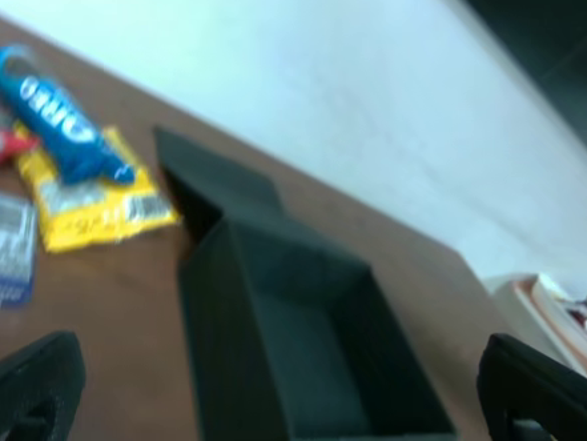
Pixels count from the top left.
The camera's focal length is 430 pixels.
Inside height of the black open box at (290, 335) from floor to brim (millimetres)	78 millimeters
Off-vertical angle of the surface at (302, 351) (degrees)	90°
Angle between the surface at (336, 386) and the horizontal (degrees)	1°
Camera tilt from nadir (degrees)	65°
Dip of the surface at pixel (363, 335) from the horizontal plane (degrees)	89°
